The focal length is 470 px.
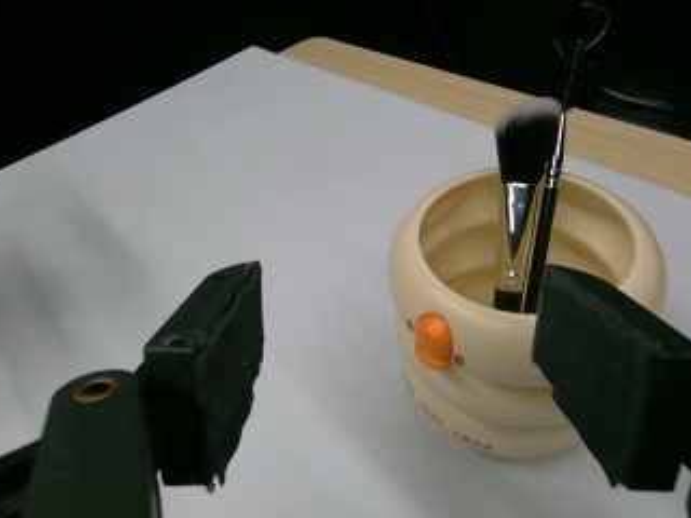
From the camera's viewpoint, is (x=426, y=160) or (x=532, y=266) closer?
(x=532, y=266)

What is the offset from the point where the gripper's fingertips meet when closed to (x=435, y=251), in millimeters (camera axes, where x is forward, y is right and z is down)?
(112, 32, -10)

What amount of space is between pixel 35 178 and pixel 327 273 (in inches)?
13.77

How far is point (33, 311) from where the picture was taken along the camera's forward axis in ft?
1.122

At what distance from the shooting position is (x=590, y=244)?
0.680 ft

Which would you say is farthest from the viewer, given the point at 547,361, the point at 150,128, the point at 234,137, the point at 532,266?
the point at 150,128

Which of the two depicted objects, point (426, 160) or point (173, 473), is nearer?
point (173, 473)

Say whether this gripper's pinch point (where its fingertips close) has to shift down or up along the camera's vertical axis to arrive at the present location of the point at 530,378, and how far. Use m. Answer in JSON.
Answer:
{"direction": "down", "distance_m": 0.034}

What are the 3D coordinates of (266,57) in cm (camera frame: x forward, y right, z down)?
(59.3, -9.9, -25.5)

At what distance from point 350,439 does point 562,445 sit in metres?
0.097

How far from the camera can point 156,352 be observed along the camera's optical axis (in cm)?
6.6

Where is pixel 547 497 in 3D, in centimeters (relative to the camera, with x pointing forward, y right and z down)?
(19.9, 8.7, 10.3)

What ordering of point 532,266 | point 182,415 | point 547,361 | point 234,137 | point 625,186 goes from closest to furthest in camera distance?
point 182,415 → point 547,361 → point 532,266 → point 625,186 → point 234,137

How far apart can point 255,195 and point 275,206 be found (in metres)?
0.025

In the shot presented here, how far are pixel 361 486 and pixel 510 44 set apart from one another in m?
1.389

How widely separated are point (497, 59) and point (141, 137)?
1.170 metres

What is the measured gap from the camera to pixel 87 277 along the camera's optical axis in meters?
0.357

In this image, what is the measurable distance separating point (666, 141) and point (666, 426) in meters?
0.405

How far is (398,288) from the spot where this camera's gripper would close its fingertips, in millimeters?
68

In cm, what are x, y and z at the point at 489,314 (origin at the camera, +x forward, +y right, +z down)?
(15.4, 4.7, 1.8)

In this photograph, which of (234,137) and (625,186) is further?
(234,137)

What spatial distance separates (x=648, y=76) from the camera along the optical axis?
1.520 meters

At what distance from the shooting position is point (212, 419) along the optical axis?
0.071m

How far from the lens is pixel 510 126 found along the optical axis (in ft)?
0.611

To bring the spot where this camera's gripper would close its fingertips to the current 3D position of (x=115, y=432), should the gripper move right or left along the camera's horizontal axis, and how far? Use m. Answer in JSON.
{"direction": "left", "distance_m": 0.039}

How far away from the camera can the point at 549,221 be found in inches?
7.55

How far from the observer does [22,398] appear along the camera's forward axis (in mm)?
290
